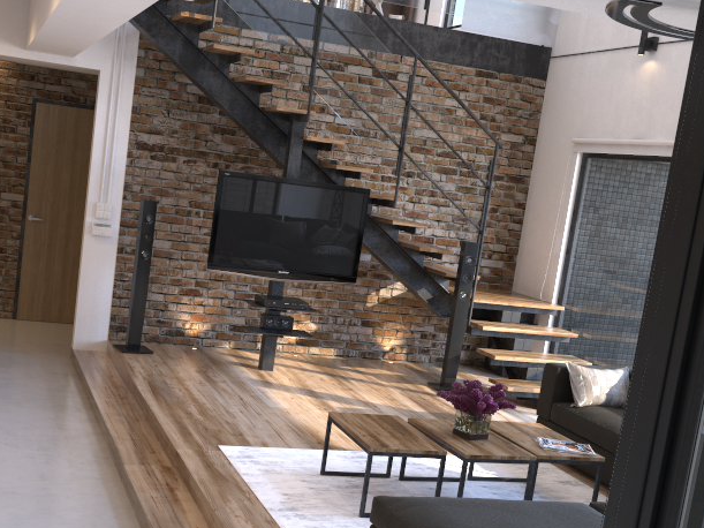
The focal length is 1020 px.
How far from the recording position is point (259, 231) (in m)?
7.70

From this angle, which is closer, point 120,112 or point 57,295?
point 120,112

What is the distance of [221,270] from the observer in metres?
7.65

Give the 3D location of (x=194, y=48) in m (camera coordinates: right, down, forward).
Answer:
(-1.21, -1.63, 7.84)

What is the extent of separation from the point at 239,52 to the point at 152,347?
2489mm

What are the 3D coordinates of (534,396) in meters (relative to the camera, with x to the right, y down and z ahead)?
(1.40, 1.02, 7.95)

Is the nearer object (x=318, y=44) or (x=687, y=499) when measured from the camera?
(x=687, y=499)

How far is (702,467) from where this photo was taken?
1.91 m

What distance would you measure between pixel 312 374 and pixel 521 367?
5.45 feet

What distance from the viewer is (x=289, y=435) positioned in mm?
6174

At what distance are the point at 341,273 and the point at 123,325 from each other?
1906mm

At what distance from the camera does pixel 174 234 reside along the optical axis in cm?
843

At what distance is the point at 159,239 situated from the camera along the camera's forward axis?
8.40m

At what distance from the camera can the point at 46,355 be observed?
27.4 feet

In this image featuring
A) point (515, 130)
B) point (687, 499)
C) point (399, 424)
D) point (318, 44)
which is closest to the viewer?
point (687, 499)

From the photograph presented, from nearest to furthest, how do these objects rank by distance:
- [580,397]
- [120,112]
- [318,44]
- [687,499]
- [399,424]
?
[687,499] → [399,424] → [580,397] → [318,44] → [120,112]

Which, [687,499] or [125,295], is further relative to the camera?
[125,295]

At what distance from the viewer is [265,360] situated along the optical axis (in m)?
8.00

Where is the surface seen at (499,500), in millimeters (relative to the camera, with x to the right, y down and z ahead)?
(606, 975, 4198)

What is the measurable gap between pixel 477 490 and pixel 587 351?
128 inches

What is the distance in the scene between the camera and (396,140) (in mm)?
7976

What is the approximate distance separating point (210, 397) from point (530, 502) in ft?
10.2

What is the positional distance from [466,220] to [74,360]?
11.0ft
